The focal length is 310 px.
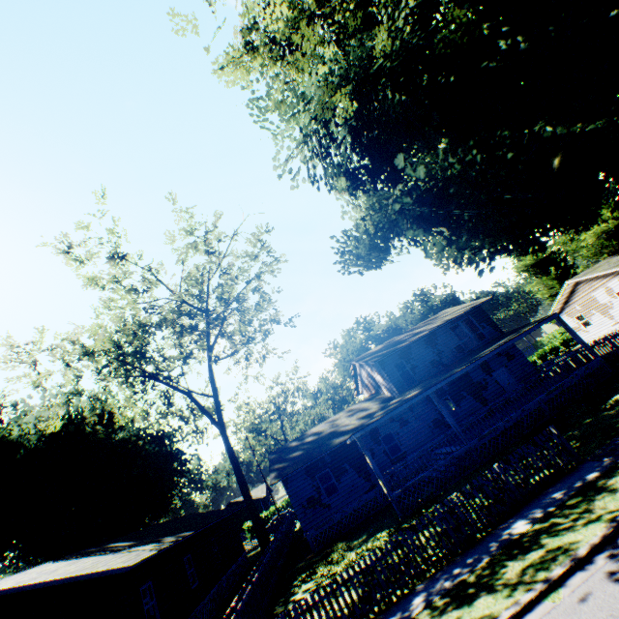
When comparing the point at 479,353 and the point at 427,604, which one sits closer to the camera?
the point at 427,604

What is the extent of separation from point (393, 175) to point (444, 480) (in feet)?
58.4

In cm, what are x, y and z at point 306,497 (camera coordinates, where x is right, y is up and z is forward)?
(-22, -1211, 1992)

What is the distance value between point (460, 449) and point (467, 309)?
1157 cm

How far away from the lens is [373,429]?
853 inches

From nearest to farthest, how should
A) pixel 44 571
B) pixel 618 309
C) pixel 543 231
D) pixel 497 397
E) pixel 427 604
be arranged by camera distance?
pixel 427 604 < pixel 44 571 < pixel 543 231 < pixel 497 397 < pixel 618 309

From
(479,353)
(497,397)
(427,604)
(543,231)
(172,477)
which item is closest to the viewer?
(427,604)

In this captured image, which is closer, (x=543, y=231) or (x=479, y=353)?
(x=543, y=231)

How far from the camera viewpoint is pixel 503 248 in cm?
1853

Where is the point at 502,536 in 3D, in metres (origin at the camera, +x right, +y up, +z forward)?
(5.35, -6.29, 8.58)

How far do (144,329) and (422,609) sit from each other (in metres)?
26.9

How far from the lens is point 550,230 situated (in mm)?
16047

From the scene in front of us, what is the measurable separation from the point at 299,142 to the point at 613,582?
20.9 meters

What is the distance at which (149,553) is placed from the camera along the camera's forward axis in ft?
44.3

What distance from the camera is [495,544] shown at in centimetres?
841

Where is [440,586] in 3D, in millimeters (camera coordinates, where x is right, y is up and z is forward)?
(3394, -7176, 8016)

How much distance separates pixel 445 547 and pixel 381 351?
16646 mm

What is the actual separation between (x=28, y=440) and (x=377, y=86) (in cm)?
3941

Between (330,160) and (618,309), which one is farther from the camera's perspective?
(618,309)

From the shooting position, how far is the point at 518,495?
9781 millimetres

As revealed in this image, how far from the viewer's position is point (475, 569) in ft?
25.8

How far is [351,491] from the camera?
65.7 feet

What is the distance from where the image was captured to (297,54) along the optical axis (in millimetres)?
9148
